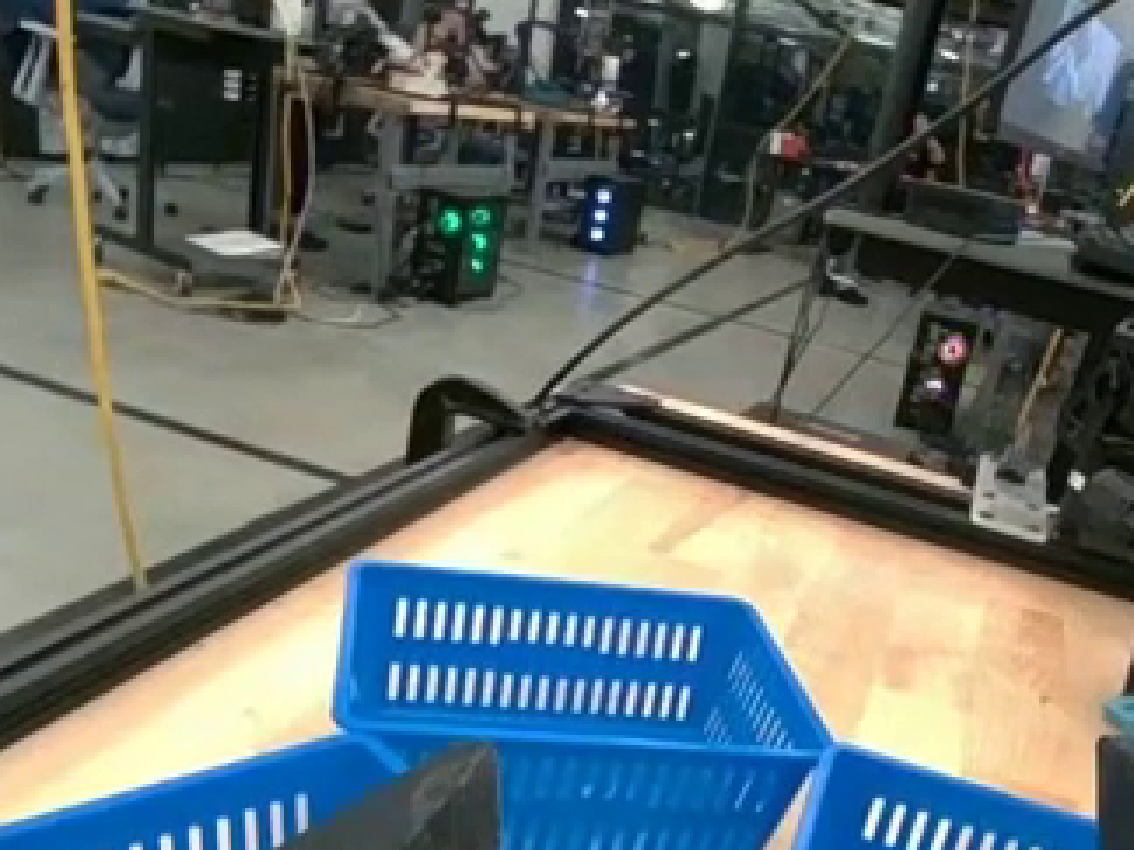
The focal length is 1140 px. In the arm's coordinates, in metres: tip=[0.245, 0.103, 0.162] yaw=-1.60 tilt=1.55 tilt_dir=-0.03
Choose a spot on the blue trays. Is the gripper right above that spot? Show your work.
Blue trays: pixel (568, 694)
Spot straight below the gripper: below the image
Offset right in the image: about -0.031 m
Offset up in the image: about 0.304 m
Image right, in the arm's axes = (cos(yaw), sin(yaw)) = (cos(-1.60), sin(-1.60)) = (-0.029, -1.000)
Image up, in the arm's axes = (-sin(yaw), cos(yaw)) = (1.000, -0.029)
Move = offset right * image right + offset up * image up = -0.031 * (-0.029, -1.000) + 0.304 * (1.000, -0.029) = (0.305, 0.022) m
Target = tip + move = (0.245, 0.103) + (0.305, 0.022) = (0.550, 0.125) m
Distance to move = sqrt(0.305^2 + 0.022^2) = 0.306 m
Lined up (within 0.02 m)? 0.306 >= 0.02, so no
